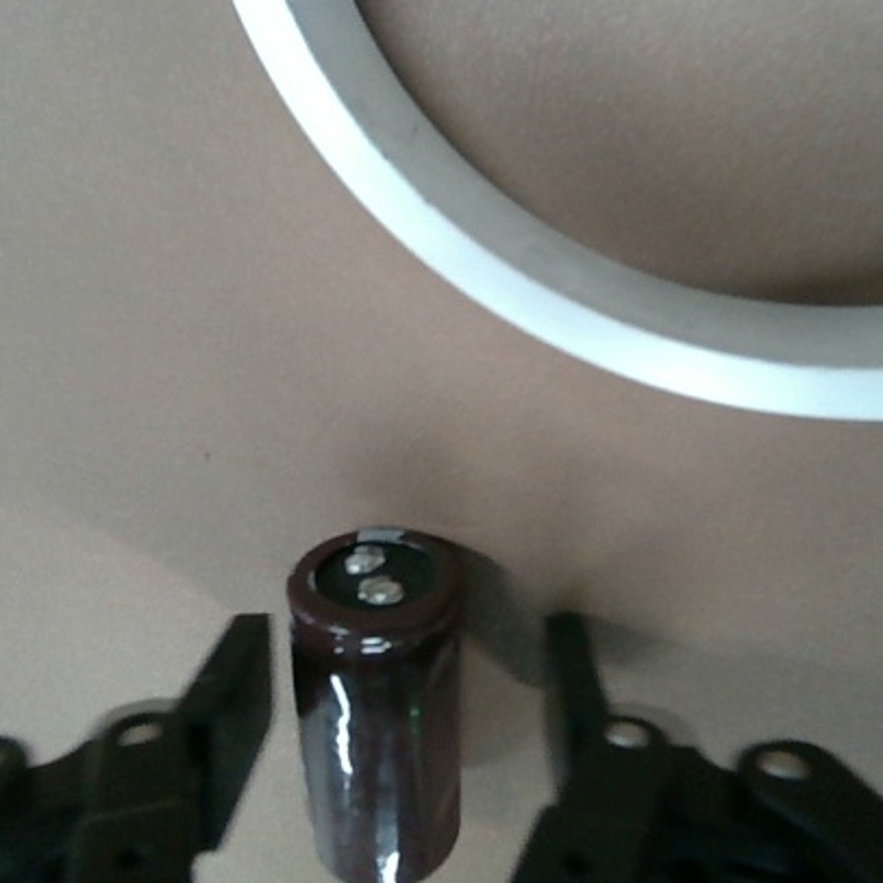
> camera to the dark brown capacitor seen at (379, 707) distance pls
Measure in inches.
roughly 5.3 inches
